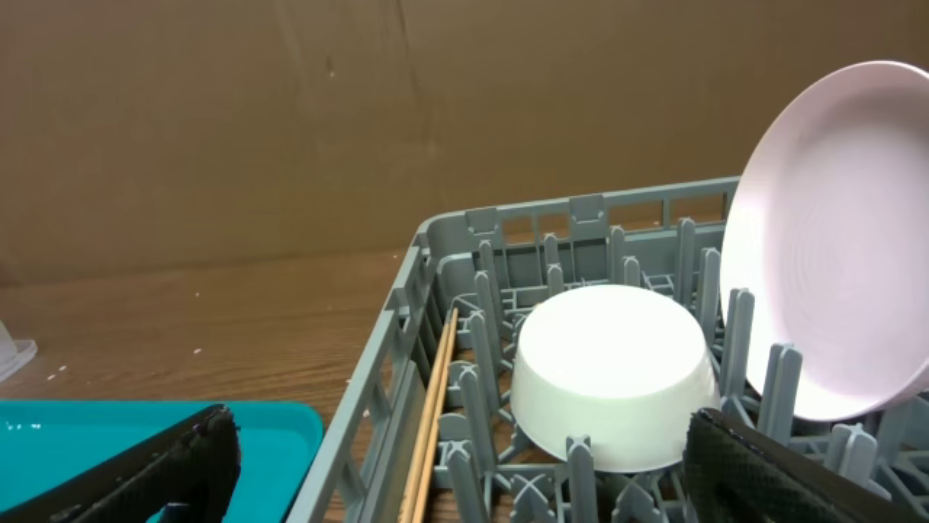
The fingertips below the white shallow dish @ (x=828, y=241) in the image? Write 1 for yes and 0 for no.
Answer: 1
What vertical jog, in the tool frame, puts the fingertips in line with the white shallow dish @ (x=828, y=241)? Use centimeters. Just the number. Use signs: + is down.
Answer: 2.8
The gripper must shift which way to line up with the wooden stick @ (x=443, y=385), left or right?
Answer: left
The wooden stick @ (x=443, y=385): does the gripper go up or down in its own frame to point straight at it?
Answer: down
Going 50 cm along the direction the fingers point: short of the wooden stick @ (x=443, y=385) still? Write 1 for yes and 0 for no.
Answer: 0
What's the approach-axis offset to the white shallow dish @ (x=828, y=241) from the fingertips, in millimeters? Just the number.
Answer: 171
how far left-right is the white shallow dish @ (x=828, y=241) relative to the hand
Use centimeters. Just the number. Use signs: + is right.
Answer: 20.5
